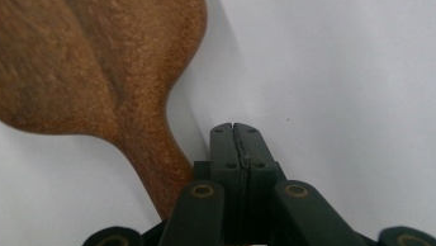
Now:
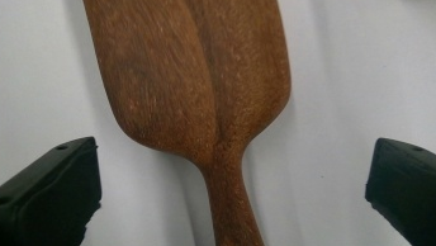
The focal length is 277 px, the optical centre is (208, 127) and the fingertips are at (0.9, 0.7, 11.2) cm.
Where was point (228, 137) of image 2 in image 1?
[130, 93]
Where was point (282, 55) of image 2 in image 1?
out of view
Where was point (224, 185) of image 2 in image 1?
[147, 157]
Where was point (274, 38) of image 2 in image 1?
out of view
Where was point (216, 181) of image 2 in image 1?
[135, 155]
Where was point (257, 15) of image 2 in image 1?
out of view
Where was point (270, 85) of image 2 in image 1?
[168, 6]
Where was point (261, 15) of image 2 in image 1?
out of view
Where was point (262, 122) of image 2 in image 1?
[174, 61]
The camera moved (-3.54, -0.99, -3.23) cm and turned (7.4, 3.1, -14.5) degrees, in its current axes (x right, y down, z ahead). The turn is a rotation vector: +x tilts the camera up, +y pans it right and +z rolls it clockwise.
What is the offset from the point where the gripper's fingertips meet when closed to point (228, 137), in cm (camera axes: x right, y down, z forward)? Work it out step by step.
Same point in image 1: (130, 93)
Lens distortion: small
Without the rotation = (130, 93) rotated by (-7.4, -3.1, 14.5) degrees = (121, 108)
Disparity in x = 121 − 228 = -107 px
Pixels from centre = 121 − 208 = -87 px
Depth = (focal length × move right − pixels from centre × move ahead) ÷ disparity = (277 × (-3.54) − (-87) × (-3.23)) ÷ (-107) = (-980.58 − 281.01) ÷ (-107) = -1261.59 ÷ (-107) = 11.8 cm
Right of the camera = (x − centre x) × depth ÷ focal length = (228 − 208) × 11.8 ÷ 277 = 0.9 cm
Down from the camera = (y − centre y) × depth ÷ focal length = (137 − 127) × 11.8 ÷ 277 = 0.4 cm
Offset = (right, down, depth) − fingertips = (0.9, 0.4, 11.8) − (0.9, 0.7, 11.2) = (0.0, -0.3, 0.6) cm
Is that point where the fingertips would close? maybe
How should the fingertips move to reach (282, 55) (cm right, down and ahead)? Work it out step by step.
Same point in image 1: out of view, so can't triangulate
Estimated depth ≈ 12.1 cm
Right of the camera = (x − centre x) × depth ÷ focal length = (282 − 208) × 12.1 ÷ 277 = 3.2 cm
Down from the camera = (y − centre y) × depth ÷ focal length = (55 − 127) × 12.1 ÷ 277 = -3.1 cm
Offset = (right, down, depth) − fingertips = (3.2, -3.1, 12.1) − (0.9, 0.7, 11.2) = (2.3, -3.8, 0.9) cm
Is that point where the fingertips would close? no
